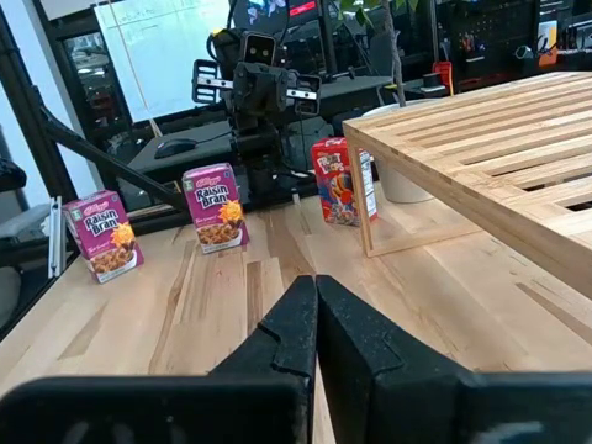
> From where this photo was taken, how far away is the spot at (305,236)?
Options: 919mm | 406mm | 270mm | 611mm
611mm
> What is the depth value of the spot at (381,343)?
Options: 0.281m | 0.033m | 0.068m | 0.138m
0.068m
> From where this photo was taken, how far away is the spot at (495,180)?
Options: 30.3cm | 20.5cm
20.5cm
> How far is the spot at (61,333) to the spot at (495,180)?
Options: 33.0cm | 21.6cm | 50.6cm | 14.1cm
50.6cm
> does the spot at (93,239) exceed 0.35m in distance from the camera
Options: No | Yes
Yes
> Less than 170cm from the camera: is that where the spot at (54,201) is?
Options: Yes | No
Yes
